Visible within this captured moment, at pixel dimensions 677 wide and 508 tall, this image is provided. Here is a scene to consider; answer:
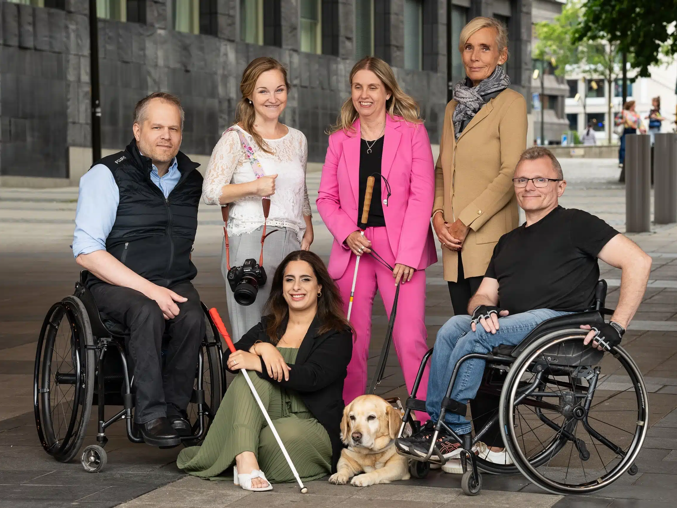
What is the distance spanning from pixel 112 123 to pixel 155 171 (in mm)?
25769

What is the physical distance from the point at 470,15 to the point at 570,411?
145 feet

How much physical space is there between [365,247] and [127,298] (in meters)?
1.22

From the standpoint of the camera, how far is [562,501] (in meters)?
4.81

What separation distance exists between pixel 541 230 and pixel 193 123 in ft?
95.2

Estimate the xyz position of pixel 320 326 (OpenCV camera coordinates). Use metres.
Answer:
(-0.08, 0.34, 5.52)

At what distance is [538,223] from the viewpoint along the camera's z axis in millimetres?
5241

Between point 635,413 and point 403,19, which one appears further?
point 403,19

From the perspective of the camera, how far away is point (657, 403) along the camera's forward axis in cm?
668

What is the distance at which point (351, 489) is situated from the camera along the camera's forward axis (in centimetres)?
507

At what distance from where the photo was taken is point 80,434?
528cm

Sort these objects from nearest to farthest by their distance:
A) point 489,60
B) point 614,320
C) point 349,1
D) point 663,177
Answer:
1. point 614,320
2. point 489,60
3. point 663,177
4. point 349,1

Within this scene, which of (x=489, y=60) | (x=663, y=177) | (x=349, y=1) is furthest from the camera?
(x=349, y=1)

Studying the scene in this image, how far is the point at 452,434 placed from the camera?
5.00 metres

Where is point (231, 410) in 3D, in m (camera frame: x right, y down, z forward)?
(-0.48, 0.70, 5.26)

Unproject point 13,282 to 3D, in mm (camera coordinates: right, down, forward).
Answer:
(-3624, 322, 13013)

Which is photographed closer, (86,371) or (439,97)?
(86,371)

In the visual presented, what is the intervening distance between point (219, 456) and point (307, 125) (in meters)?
33.4

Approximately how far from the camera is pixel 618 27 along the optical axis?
26371mm

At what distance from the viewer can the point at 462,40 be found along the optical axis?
19.1 feet

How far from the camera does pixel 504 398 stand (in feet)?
15.5

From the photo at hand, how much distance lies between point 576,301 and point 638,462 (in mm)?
911

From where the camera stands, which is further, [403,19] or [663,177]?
[403,19]
